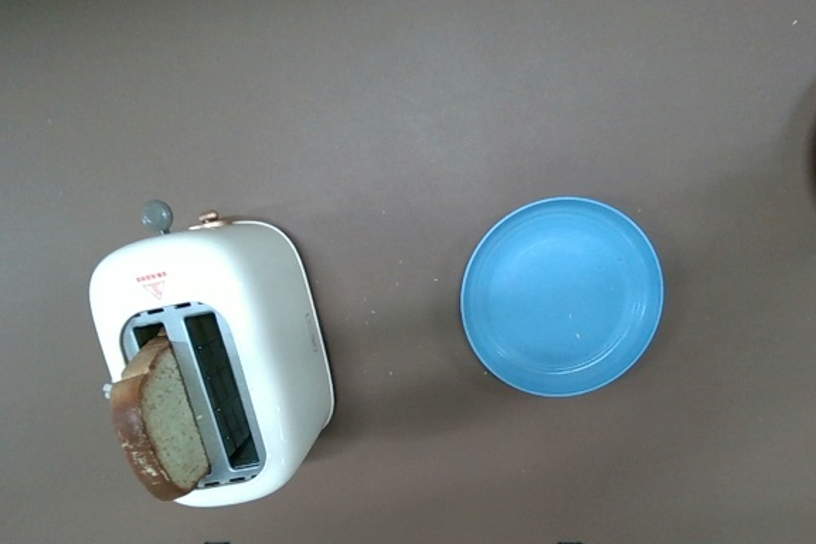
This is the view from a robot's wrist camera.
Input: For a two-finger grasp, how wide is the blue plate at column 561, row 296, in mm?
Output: 198 mm
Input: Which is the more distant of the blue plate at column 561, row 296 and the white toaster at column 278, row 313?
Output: The blue plate
